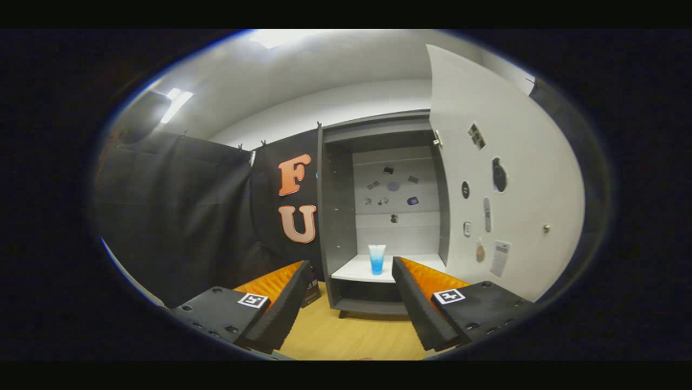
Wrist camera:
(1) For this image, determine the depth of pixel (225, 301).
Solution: 6.0 cm
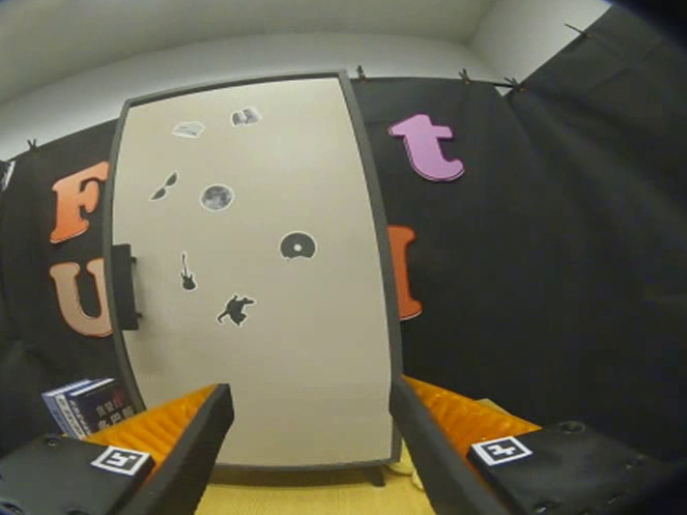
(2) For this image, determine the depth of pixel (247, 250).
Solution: 39.5 cm
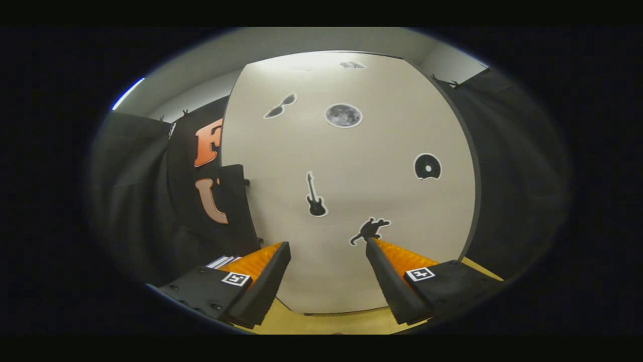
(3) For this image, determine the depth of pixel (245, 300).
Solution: 5.5 cm
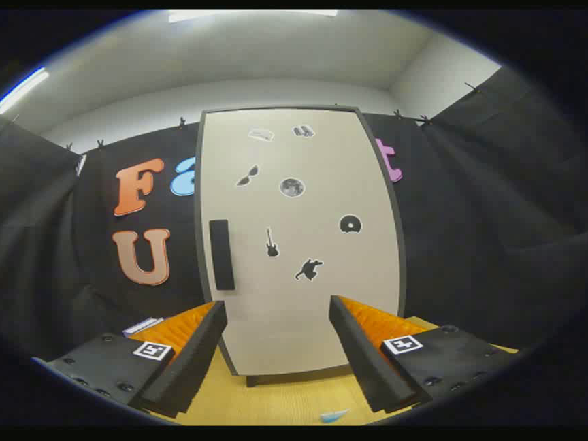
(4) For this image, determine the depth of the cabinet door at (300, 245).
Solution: 38.1 cm
